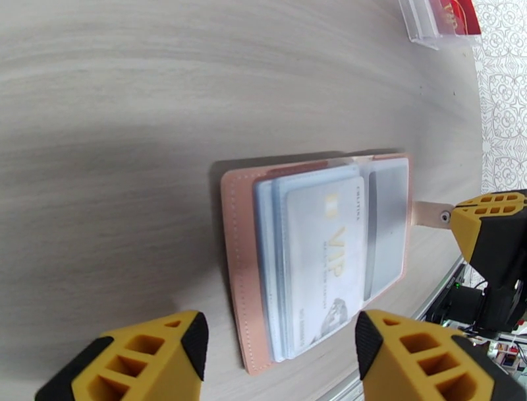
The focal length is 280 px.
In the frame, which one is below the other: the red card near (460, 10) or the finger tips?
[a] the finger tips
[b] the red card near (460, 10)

a

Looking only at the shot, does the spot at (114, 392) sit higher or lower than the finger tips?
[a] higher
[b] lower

b

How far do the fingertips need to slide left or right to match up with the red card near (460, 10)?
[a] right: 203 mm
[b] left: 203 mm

a

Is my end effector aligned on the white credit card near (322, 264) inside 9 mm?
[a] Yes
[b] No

b

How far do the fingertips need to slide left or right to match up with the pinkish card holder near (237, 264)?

Left: 16 mm.

